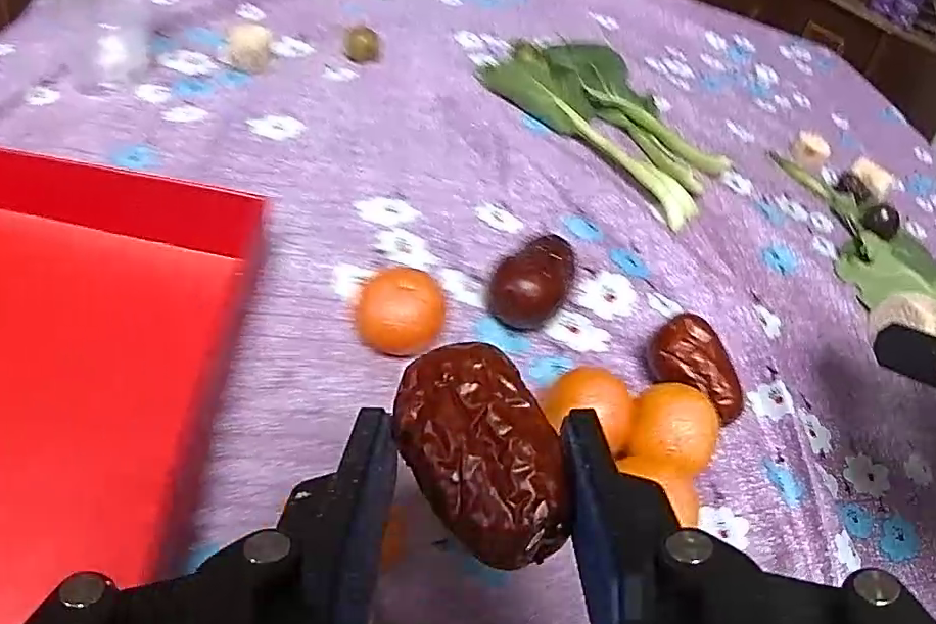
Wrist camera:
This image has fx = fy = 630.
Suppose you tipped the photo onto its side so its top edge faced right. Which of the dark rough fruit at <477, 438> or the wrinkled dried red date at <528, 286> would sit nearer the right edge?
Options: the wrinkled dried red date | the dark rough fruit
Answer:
the wrinkled dried red date
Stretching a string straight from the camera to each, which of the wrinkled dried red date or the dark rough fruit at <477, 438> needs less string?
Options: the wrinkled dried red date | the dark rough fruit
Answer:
the dark rough fruit
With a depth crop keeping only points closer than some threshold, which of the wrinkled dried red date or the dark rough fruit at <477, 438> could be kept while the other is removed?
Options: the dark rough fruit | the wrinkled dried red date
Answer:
the dark rough fruit
